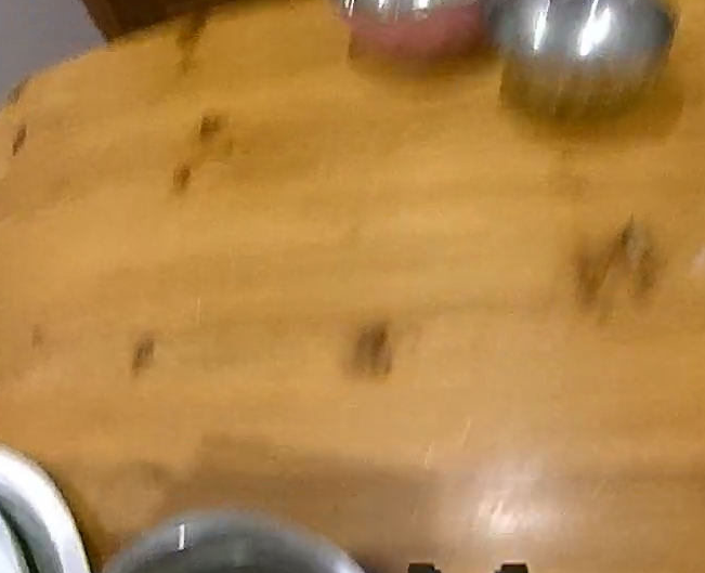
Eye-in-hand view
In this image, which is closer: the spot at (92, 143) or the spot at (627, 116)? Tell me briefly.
the spot at (627, 116)
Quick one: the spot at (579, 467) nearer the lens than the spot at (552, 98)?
Yes
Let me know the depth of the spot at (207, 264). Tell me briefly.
About 39.0 cm from the camera.
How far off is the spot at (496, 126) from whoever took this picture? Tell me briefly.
The spot at (496, 126) sits about 38.6 cm away.
